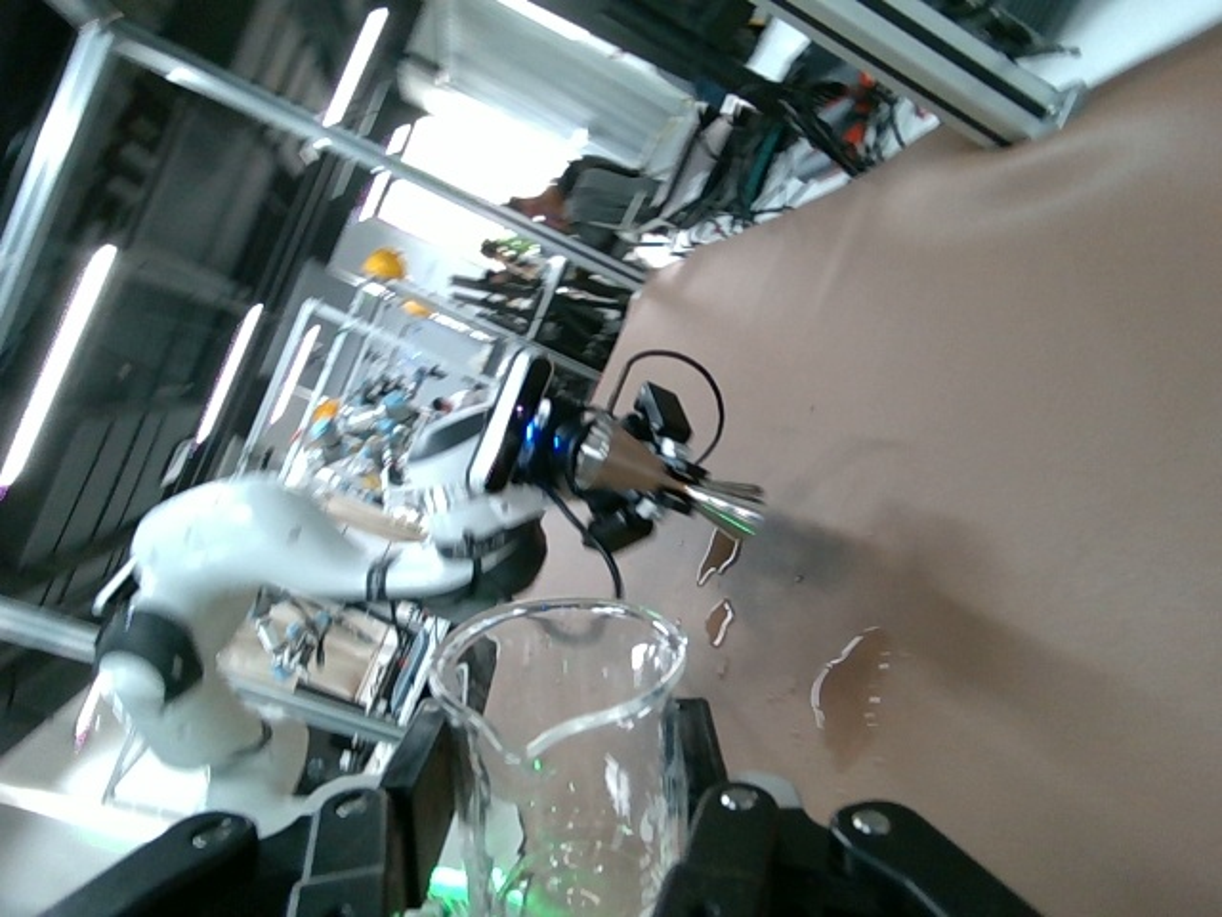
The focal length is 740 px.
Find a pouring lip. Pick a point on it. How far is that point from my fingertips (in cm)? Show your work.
Where the fingertips would meet: pixel (567, 730), depth ≈ 16.4 cm
Pouring lip: pixel (468, 631), depth ≈ 16.6 cm
Forward = object depth − fingertip depth = 16.6 − 16.4 = 0.2 cm
Right of the fingertips ≈ -2.2 cm
Down from the fingertips ≈ -2.1 cm
Distance = √(forward² + right² + down²) = √(0.2² + (-2.2)² + (-2.1)²) = 3.0 cm
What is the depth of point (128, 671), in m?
0.661
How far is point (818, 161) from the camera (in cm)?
88.9
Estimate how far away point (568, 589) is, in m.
1.228
